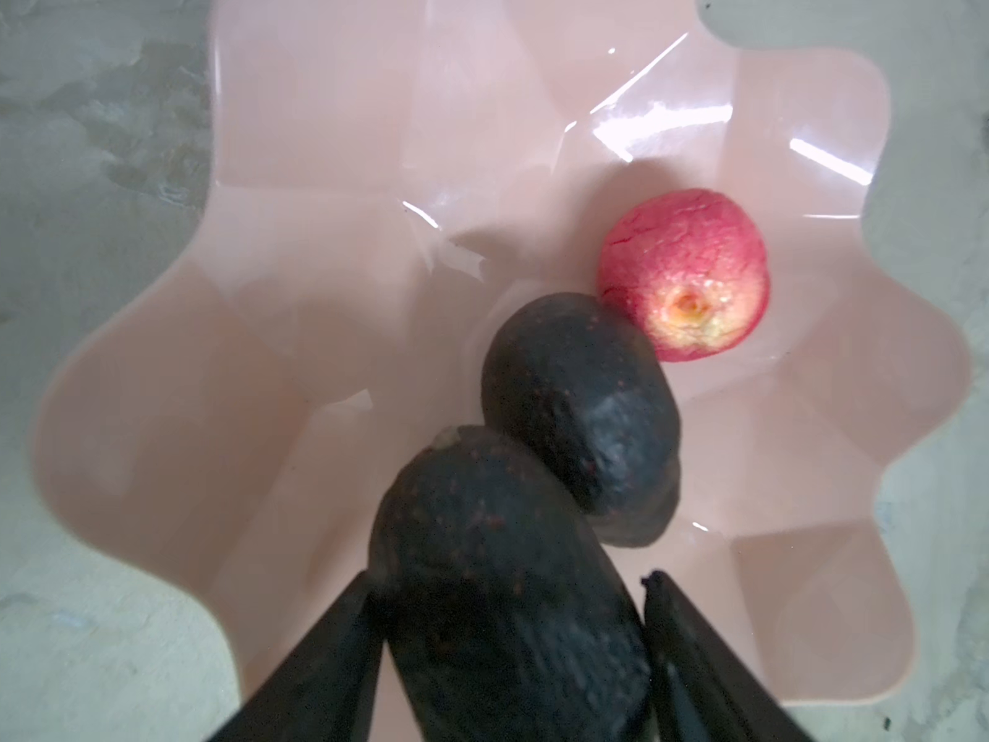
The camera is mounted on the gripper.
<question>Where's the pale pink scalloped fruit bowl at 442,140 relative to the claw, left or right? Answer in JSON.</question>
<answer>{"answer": "left"}</answer>
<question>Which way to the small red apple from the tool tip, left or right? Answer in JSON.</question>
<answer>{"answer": "right"}</answer>
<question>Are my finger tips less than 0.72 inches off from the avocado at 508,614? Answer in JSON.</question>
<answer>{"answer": false}</answer>
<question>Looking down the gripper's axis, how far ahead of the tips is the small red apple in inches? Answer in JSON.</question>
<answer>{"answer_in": 2.6}</answer>
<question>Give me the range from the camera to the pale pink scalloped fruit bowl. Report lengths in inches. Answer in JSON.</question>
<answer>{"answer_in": 5.4}</answer>
